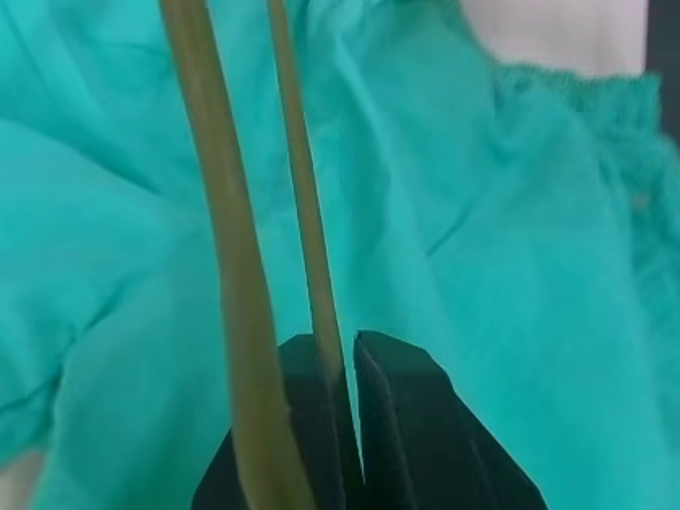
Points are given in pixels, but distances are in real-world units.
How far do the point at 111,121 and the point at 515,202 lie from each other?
140 mm

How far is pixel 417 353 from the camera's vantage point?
0.279 feet

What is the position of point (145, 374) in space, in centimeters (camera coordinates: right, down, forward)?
(-4.4, 2.7, 14.2)

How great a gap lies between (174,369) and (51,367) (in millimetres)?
27

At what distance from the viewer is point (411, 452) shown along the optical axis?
66 millimetres

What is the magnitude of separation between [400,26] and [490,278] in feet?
0.354

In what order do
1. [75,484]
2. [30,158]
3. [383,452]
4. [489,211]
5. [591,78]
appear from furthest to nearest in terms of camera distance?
[591,78] → [489,211] → [30,158] → [75,484] → [383,452]

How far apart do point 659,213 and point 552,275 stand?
0.284 ft

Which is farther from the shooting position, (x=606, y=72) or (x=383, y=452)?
(x=606, y=72)

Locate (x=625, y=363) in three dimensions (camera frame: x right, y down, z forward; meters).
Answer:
(0.089, 0.034, 0.206)

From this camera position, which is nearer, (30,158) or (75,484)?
(75,484)

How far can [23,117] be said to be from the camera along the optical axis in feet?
0.596

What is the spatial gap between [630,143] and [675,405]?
12.7 centimetres

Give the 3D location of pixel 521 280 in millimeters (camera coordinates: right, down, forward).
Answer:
(59, 8, 214)

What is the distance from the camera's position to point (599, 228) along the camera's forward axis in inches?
9.31

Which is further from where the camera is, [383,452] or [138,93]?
[138,93]

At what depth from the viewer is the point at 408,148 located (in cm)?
22.2

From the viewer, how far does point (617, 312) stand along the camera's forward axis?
8.52 inches

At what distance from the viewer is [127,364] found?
141 millimetres

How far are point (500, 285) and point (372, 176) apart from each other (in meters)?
0.057

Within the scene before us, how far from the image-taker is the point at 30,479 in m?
0.133

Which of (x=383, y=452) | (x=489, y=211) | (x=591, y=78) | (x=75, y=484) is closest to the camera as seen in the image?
(x=383, y=452)

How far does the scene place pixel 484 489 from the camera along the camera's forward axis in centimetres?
6.4
